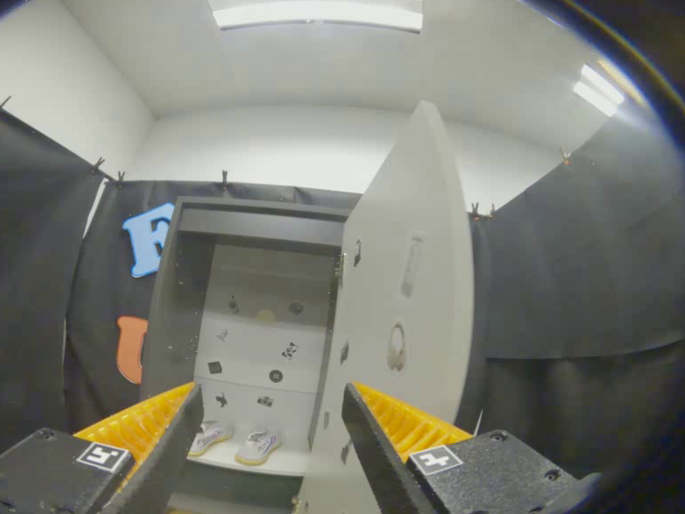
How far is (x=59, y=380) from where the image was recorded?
66.0cm

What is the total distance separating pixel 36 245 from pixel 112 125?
1.406 m

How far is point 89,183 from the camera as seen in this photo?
0.945 meters

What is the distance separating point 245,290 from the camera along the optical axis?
0.754 meters

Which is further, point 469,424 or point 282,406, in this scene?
point 469,424

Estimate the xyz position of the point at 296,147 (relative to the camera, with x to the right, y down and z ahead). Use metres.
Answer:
(-0.282, -0.888, 1.902)

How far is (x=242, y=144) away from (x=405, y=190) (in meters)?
1.983

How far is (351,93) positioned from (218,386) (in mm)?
2373

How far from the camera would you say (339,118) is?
2071 millimetres

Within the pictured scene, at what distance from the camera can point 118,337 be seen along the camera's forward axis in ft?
2.751

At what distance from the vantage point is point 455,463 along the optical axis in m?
0.067

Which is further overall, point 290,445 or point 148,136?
point 148,136

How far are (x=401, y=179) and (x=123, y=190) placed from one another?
141.1cm

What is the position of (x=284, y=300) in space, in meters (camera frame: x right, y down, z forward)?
(-0.153, 0.135, 0.763)

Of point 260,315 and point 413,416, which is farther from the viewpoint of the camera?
point 260,315

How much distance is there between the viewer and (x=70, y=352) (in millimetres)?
748

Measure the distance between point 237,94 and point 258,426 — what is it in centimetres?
252.2

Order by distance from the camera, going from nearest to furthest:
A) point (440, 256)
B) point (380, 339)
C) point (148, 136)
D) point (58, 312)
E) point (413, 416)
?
point (413, 416) < point (440, 256) < point (380, 339) < point (58, 312) < point (148, 136)

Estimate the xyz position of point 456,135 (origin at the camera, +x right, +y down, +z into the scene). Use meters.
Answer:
(0.973, -1.111, 2.020)

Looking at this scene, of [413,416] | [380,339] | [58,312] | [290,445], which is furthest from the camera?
[58,312]

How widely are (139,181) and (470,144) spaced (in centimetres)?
227.8

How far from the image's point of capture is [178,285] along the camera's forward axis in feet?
1.772

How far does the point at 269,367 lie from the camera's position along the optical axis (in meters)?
0.688
